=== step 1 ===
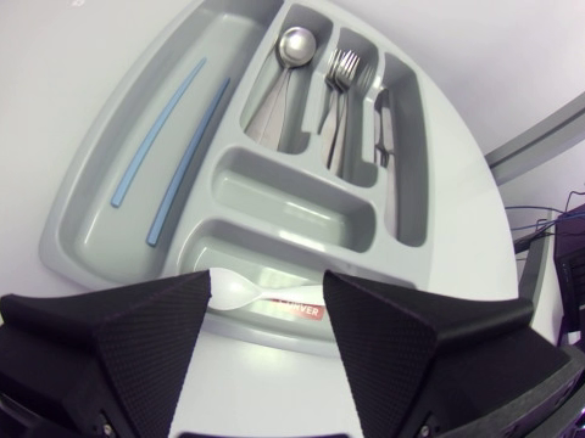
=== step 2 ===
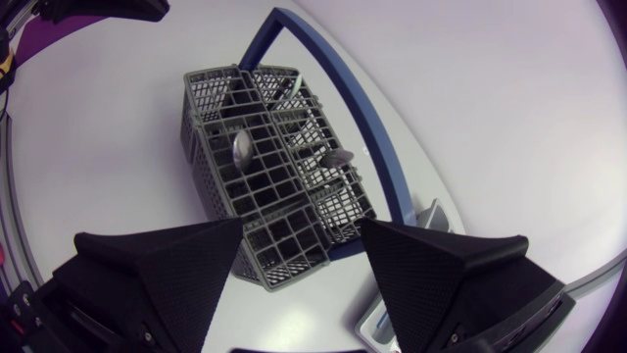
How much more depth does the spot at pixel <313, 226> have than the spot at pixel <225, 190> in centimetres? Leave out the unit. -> 3.1
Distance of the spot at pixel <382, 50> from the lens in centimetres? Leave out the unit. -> 58.6
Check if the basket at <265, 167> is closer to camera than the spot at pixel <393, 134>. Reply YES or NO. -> YES
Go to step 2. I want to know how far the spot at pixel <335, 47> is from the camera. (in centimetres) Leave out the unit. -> 62.5
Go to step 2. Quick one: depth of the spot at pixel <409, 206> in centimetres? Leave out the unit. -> 12.6
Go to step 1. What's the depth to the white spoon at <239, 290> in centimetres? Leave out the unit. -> 18.6
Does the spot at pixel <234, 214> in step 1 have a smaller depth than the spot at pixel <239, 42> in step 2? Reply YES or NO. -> YES
